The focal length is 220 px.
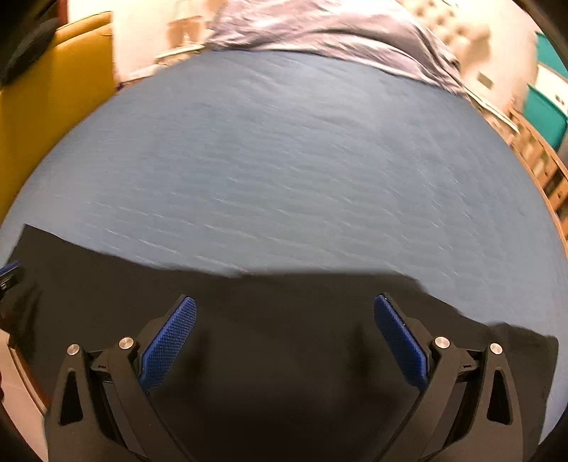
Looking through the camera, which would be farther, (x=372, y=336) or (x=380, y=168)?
(x=380, y=168)

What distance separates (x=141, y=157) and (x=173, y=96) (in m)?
0.30

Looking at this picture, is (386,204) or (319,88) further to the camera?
(319,88)

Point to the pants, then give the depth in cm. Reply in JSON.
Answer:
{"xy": [284, 372], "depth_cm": 13.0}

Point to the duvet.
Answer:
[337, 28]

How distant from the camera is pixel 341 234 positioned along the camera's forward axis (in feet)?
0.69

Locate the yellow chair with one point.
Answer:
(53,89)

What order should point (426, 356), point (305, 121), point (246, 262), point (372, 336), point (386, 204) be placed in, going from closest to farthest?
point (426, 356) < point (372, 336) < point (246, 262) < point (386, 204) < point (305, 121)

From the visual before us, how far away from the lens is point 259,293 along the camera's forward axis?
0.16m

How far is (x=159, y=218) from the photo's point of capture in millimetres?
214

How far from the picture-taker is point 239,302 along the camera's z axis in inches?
6.27

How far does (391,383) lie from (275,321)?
101mm

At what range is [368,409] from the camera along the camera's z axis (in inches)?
4.36

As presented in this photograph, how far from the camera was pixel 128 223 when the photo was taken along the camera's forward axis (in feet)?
0.68

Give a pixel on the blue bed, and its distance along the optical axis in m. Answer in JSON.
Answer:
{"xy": [284, 160], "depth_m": 0.270}

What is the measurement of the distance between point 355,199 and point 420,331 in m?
0.18

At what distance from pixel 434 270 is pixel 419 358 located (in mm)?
164

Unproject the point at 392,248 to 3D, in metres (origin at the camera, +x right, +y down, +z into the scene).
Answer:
(0.107, 0.013, 0.201)

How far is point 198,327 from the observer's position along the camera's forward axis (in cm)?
14.6

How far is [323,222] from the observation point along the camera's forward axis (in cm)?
21.6

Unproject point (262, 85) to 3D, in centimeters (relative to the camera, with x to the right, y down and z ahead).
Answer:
(-5.8, -37.6, 45.6)
